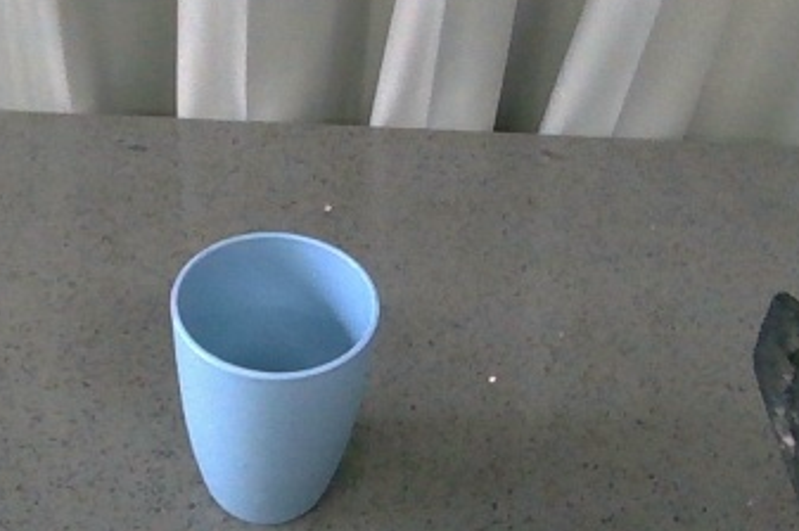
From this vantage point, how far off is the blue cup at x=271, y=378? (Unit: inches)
12.5 in
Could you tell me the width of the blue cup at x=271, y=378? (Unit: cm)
6.7 cm
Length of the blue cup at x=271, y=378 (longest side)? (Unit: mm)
118 mm
